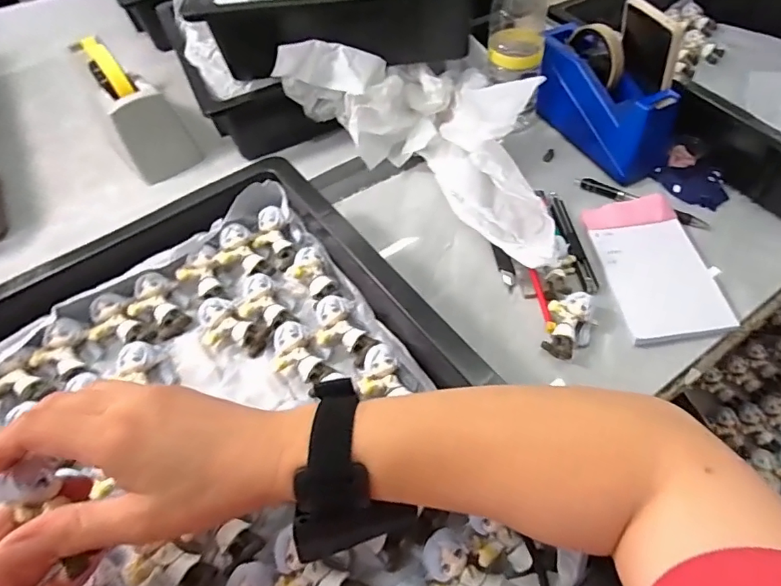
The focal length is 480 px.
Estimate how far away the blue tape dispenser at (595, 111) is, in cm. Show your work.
Edges: (544, 50), (670, 147)
True span ≈ 18.7 cm
Span in pixels = sqrt((670 - 544)^2 + (147 - 50)^2) = 159 px
Depth = focal length * true span / span in pixels = 480 * 18.7 / 159 = 56.5 cm
